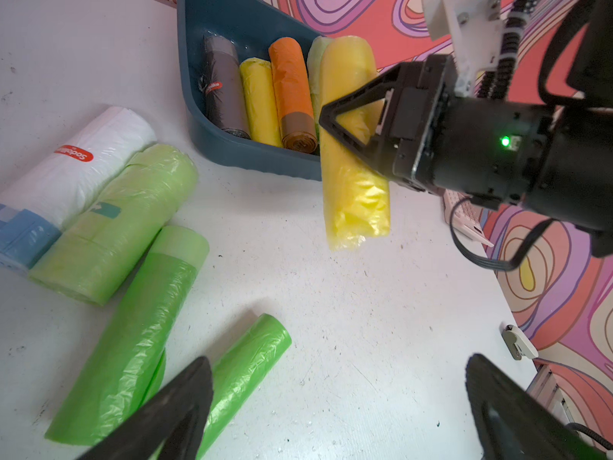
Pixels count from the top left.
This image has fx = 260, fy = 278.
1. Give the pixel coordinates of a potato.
Not in view
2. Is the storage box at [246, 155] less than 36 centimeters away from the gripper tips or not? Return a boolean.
True
